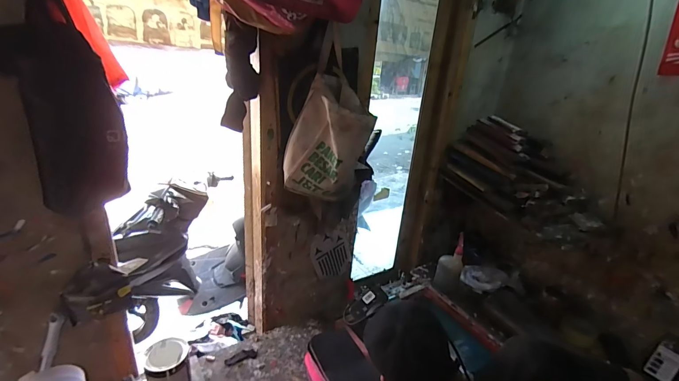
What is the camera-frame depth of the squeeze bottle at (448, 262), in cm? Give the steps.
Edges: (460, 232), (442, 292)
Physical span across the view ~ 27.1 cm
Apparent span = sqrt((460 - 442)**2 + (292 - 232)**2) = 63 px
Focal length ~ 340 px
Depth = focal length * physical span / apparent span = 340 * 27.1 / 63 = 146.3 cm
